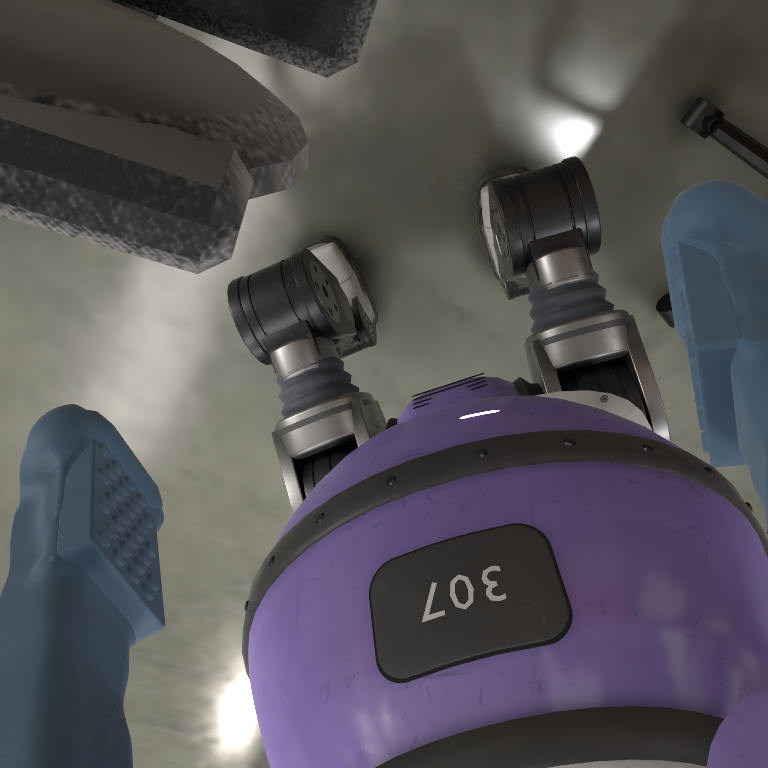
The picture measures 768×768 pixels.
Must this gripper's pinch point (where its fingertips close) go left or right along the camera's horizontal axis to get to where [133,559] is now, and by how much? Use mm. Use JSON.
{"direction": "left", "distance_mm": 40}

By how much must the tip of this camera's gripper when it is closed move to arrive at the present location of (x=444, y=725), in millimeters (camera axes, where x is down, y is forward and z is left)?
(185, 257, -32)

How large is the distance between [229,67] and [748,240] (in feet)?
1.80

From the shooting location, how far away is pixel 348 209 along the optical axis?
4.066 ft

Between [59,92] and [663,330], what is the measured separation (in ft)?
4.03

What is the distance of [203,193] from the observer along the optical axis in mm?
372

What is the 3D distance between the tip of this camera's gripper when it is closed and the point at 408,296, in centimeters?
121.0

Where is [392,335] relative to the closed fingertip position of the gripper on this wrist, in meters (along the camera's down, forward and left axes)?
(-0.087, 1.243, -0.016)

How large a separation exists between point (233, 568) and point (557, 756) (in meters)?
1.42

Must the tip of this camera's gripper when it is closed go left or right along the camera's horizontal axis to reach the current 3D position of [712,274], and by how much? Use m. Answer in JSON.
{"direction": "right", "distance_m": 0.046}

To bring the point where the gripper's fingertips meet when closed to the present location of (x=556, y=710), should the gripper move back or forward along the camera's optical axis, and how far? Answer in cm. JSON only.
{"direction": "forward", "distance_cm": 24.5}

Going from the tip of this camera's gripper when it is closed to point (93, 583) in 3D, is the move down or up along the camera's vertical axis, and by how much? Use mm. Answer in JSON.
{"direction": "down", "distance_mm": 33}

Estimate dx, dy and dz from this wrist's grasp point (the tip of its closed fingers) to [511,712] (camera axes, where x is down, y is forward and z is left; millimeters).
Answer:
(175, 249, -66)

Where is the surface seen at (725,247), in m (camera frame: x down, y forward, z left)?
(-0.020, 0.106, -0.049)

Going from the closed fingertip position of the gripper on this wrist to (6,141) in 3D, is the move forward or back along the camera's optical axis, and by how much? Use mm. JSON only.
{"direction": "forward", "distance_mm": 214}

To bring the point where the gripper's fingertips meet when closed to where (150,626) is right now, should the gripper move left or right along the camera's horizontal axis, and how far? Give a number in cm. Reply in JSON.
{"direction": "left", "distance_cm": 3.7}

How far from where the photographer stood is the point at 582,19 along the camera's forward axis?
109.6 centimetres

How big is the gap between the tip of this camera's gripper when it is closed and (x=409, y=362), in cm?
127.9

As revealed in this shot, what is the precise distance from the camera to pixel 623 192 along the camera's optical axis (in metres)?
1.25

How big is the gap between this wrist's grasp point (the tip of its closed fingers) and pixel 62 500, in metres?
0.06
